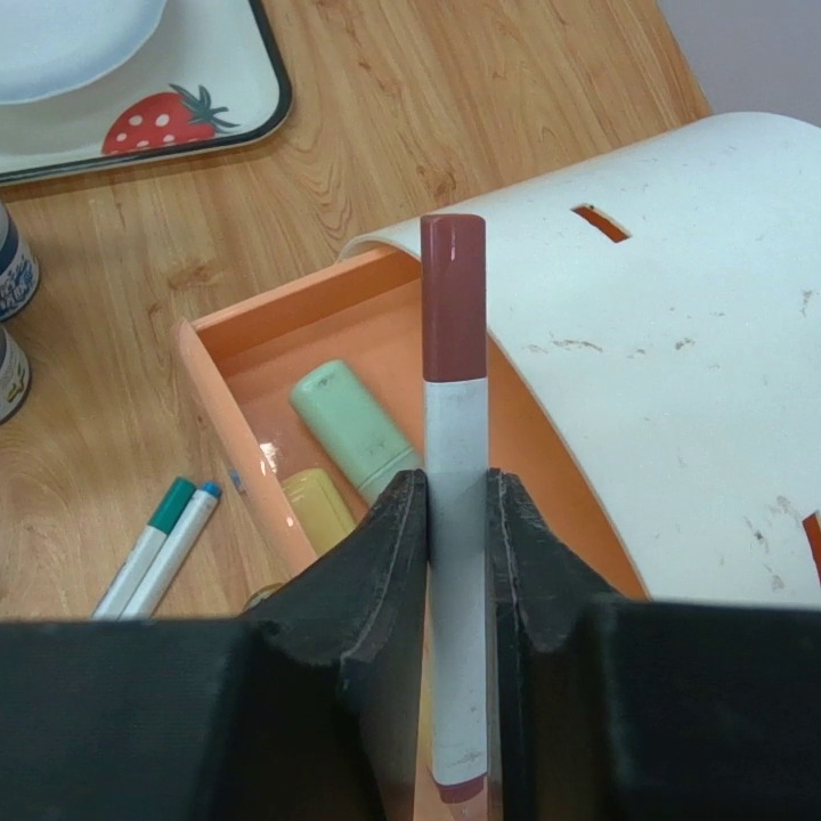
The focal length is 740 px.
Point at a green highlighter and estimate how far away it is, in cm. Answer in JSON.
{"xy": [336, 406], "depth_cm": 23.5}
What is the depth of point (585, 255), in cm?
21.2
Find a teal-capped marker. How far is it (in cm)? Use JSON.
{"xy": [179, 494], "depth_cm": 39.9}
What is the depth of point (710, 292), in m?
0.21
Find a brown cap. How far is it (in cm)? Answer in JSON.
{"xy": [453, 232], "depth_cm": 14.2}
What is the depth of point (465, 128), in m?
0.53
